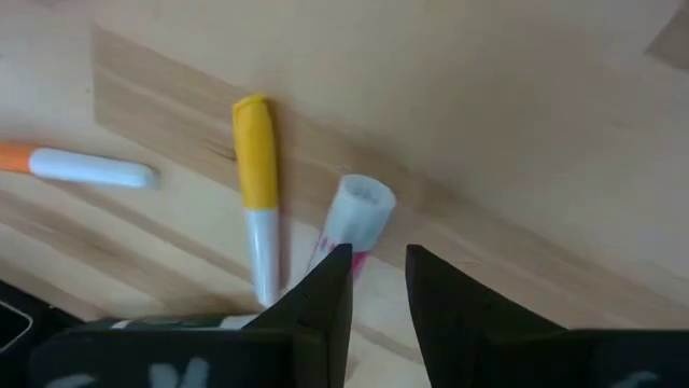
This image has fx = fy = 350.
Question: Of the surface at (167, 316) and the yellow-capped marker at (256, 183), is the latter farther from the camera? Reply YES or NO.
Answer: NO.

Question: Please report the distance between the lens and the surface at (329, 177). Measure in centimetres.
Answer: 12 cm.

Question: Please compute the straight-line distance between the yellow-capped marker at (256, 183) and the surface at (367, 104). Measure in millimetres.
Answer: 45 mm.

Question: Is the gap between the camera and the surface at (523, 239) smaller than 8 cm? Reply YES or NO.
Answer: NO.

